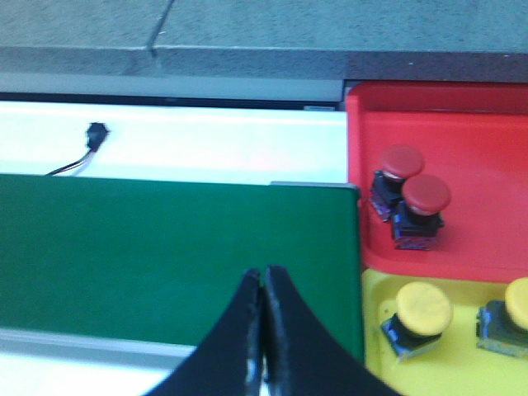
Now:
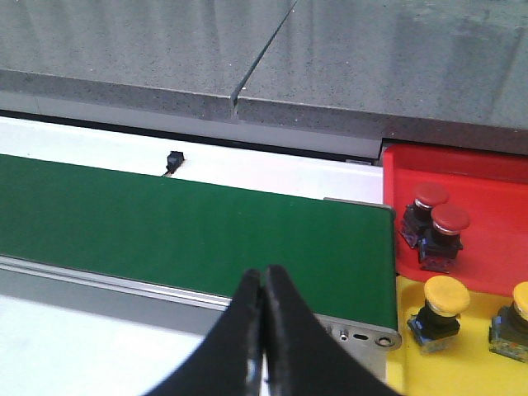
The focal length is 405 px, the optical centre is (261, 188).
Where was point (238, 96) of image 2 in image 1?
[154, 46]
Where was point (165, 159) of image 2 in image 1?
[84, 135]
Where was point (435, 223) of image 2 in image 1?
[408, 202]
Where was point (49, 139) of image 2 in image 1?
out of view
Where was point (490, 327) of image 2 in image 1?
[478, 319]
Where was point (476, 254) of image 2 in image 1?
[459, 218]
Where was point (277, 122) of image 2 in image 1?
[212, 73]
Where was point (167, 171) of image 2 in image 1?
[90, 150]
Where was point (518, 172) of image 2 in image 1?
[507, 101]
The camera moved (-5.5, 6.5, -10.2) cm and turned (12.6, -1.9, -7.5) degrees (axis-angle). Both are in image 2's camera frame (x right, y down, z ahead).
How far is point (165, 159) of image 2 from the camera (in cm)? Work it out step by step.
Same point in image 1: (84, 135)
Lens distortion: small
With the camera's turn undone = (84, 135) rotated by (-12.6, 1.9, 7.5) degrees = (104, 203)
Shift in x = 104 - 165 = -61 px
Pixels from centre = 104 - 261 = -157 px
Depth = (focal length * move right - pixels from centre * move ahead) / shift = (405 * (-5.5) - (-157) * (-10.2)) / (-61) = (-2227.5 - 1601.4) / (-61) = -3828.9 / (-61) = 62.8 cm
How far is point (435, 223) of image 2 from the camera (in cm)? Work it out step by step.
Same point in image 1: (408, 202)
Lens distortion: small
With the camera's turn undone = (408, 202) rotated by (-12.6, 1.9, 7.5) degrees = (420, 315)
Shift in y = 315 - 223 = 92 px
Pixels from centre = 315 - 188 = 127 px
Depth = (focal length * move down - pixels from centre * move ahead) / shift = (405 * 6.5 - 127 * (-10.2)) / 92 = (2632.5 - (-1295.4)) / 92 = 3927.9 / 92 = 42.7 cm
